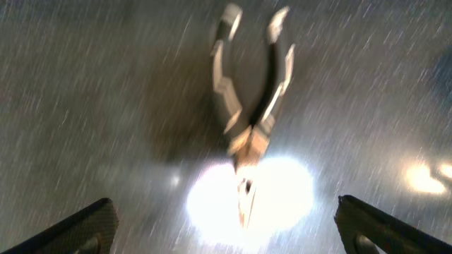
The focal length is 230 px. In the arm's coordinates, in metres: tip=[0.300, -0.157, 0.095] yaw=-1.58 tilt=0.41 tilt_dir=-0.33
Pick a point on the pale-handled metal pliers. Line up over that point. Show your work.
Pale-handled metal pliers: pixel (248, 149)
Going straight down, the gripper lands at: (214, 164)
Gap right in the image ≈ 0.026 m
Gap up in the image ≈ 0.013 m
Image right, in the arm's axes = (cos(yaw), sin(yaw)) = (cos(-1.58), sin(-1.58)) = (-0.009, -1.000)
Image up, in the arm's axes = (-sin(yaw), cos(yaw)) = (1.000, -0.009)
Move = gap right * image right + gap up * image up = 0.026 * (-0.009, -1.000) + 0.013 * (1.000, -0.009) = (0.013, -0.026) m
New position = tip + move = (0.300, -0.157) + (0.013, -0.026) = (0.313, -0.183) m
Distance to move = sqrt(0.013^2 + (-0.026)^2) = 0.029 m
Lined up to begin with (within 0.02 m)? 0.029 >= 0.02, so no
